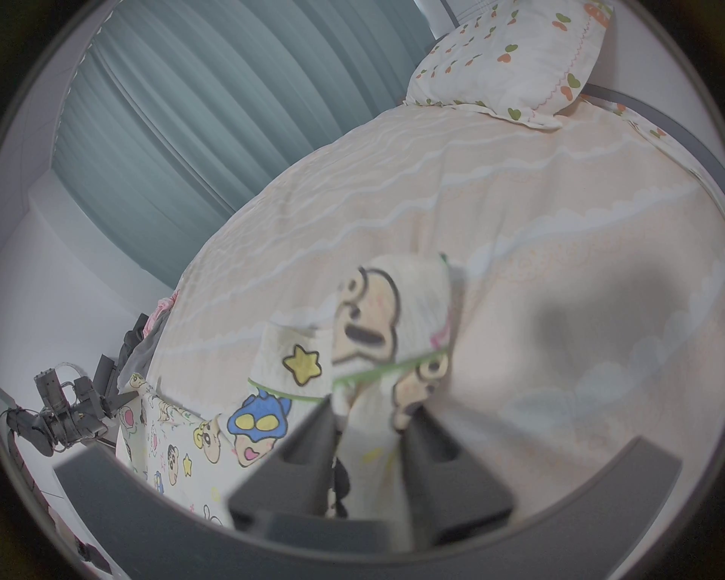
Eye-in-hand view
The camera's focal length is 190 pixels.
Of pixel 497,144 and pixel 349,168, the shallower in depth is pixel 497,144.
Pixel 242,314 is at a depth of 0.19 m.
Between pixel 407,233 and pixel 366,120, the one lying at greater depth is pixel 366,120.
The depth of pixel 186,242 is 1.39 m.
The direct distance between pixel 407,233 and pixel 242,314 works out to 0.18 m.
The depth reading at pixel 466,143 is 0.17 m.
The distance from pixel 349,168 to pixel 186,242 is 1.94 m.
